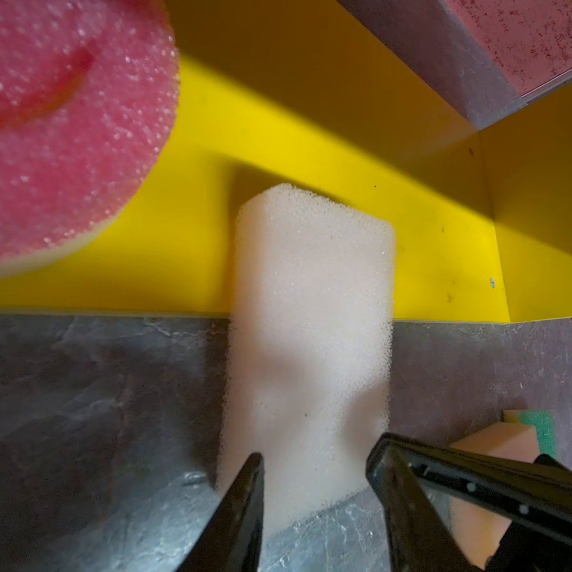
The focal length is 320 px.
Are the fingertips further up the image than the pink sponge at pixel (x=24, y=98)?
no
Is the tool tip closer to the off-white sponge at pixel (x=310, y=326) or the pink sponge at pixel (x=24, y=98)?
the off-white sponge
